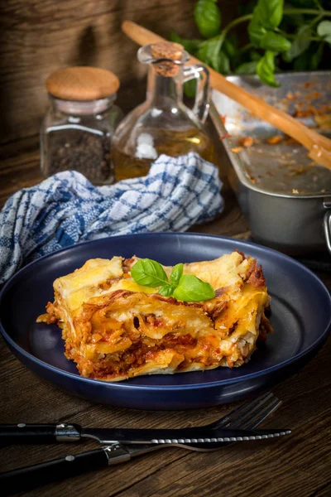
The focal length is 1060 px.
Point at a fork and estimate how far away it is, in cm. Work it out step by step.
Pixel: (241, 419)
Endpoints: (183, 447), (276, 398)
Apparent size = √((276 - 183)² + (447 - 398)²) = 105 px
True size ≈ 6.3 cm
Depth = focal length × true size / apparent size = 1060 × 6.3 / 105 = 63.6 cm
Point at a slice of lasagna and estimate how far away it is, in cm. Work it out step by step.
Pixel: (156, 320)
Endpoints: (37, 320), (264, 313)
Apparent size = √((264 - 37)² + (320 - 313)²) = 227 px
True size ≈ 13.9 cm
Depth = focal length × true size / apparent size = 1060 × 13.9 / 227 = 64.9 cm
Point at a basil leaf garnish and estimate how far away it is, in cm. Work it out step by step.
Pixel: (175, 284)
Endpoints: (131, 267), (214, 296)
Apparent size = √((214 - 131)² + (296 - 267)²) = 88 px
True size ≈ 5.4 cm
Depth = focal length × true size / apparent size = 1060 × 5.4 / 88 = 65.0 cm
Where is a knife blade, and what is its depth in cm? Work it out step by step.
Pixel: (177, 436)
Endpoints: (81, 436), (290, 432)
Apparent size = √((290 - 81)² + (436 - 432)²) = 209 px
True size ≈ 12.0 cm
Depth = focal length × true size / apparent size = 1060 × 12.0 / 209 = 60.9 cm
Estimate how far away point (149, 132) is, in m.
0.902
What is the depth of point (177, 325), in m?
0.642
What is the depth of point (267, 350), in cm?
68.0
